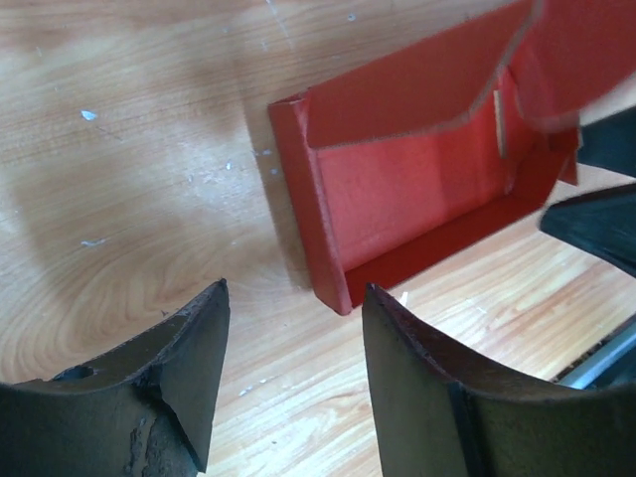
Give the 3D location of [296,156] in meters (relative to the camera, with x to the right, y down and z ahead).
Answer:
(-0.008, -0.029, 0.152)

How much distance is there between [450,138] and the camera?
20.8 centimetres

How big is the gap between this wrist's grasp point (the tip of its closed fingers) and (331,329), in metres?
0.053

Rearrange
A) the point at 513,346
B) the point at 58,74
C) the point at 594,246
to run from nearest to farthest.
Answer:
the point at 58,74, the point at 594,246, the point at 513,346

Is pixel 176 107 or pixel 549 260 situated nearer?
pixel 176 107

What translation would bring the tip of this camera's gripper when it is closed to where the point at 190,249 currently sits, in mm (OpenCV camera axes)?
(-38, -15, 4)

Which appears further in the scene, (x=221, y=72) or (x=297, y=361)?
(x=297, y=361)

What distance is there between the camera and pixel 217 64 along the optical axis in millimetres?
145

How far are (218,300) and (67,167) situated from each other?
6.2cm

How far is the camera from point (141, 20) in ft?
0.427

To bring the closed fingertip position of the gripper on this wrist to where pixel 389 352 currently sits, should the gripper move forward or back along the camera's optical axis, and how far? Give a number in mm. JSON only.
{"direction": "back", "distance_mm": 41}

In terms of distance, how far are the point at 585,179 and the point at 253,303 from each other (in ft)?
0.763

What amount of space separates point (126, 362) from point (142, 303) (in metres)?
0.074

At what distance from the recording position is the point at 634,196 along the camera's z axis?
0.156 m

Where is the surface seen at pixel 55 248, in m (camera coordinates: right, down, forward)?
(-0.082, 0.003, 0.130)

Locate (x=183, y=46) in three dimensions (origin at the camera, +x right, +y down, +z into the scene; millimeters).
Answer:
(-44, -63, 138)

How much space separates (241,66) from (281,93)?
1.8 centimetres

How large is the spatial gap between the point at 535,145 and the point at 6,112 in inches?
9.41

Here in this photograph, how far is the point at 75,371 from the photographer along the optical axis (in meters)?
0.074

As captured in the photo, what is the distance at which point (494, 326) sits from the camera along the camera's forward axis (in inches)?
10.28

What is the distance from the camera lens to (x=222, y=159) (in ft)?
0.501

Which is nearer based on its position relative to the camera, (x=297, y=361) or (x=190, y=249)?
(x=190, y=249)

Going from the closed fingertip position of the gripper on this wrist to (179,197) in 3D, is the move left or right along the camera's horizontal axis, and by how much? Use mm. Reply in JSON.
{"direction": "left", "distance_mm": 40}

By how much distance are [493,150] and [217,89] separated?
0.147m

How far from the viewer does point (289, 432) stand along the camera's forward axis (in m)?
0.195

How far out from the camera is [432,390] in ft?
0.245

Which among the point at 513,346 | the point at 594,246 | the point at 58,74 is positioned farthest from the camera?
the point at 513,346
